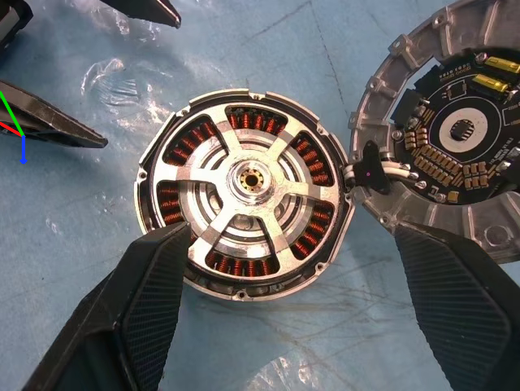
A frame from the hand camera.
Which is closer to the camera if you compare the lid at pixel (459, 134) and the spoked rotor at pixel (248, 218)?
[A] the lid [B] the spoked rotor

A

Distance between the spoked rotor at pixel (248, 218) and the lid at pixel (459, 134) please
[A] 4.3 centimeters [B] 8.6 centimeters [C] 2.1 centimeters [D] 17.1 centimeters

B

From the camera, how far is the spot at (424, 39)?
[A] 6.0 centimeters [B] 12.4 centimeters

B

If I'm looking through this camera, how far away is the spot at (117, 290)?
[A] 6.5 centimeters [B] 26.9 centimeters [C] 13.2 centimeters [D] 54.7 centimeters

A

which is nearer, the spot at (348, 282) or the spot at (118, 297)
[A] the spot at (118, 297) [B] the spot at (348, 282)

A

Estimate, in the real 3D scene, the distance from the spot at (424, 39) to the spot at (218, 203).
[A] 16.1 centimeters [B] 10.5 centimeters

B

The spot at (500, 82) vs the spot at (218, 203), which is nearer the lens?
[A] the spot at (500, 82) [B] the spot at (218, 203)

A

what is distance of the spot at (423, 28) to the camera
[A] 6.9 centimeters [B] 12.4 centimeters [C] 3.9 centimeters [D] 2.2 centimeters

B

